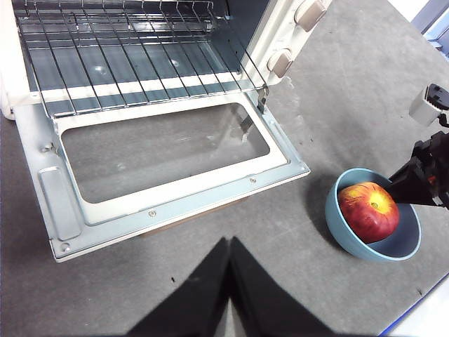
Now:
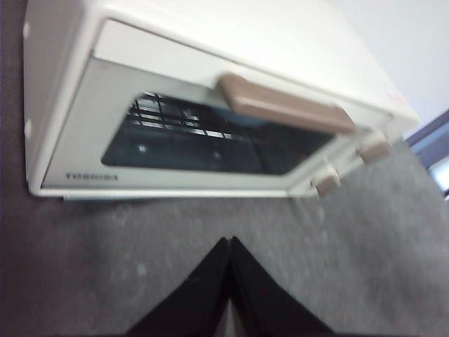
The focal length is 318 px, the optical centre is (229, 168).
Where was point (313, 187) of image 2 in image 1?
[272, 71]
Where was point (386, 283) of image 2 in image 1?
[370, 150]
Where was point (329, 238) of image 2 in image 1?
[305, 120]
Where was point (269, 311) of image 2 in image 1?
on the gripper
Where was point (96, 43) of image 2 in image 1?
out of view
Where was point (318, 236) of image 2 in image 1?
[293, 120]
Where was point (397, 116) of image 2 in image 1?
out of view
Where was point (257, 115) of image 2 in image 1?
out of view
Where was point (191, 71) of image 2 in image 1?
out of view
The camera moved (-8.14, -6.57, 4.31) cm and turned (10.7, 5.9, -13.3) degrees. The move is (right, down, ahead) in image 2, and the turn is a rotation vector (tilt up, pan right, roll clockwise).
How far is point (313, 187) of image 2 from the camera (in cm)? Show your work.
In image 1: (272, 71)
Lens distortion: small
With the camera's turn undone = (272, 71) rotated by (-10.7, -5.9, 13.3) degrees = (252, 141)
Parallax in x = 252 − 313 = -61 px
Pixels from centre = 252 − 229 = 23 px
Depth = (focal length × move right − pixels from centre × move ahead) ÷ parallax = (318 × (-8.14) − 23 × 4.31) ÷ (-61) = (-2588.52 − 99.13) ÷ (-61) = -2687.65 ÷ (-61) = 44.1 cm
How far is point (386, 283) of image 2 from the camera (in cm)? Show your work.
In image 1: (370, 150)
Lens distortion: small
With the camera's turn undone = (370, 150) rotated by (-10.7, -5.9, 13.3) degrees = (328, 237)
Parallax in x = 328 − 386 = -58 px
Pixels from centre = 328 − 229 = 99 px
Depth = (focal length × move right − pixels from centre × move ahead) ÷ parallax = (318 × (-8.14) − 99 × 4.31) ÷ (-58) = (-2588.52 − 426.69) ÷ (-58) = -3015.21 ÷ (-58) = 52.0 cm
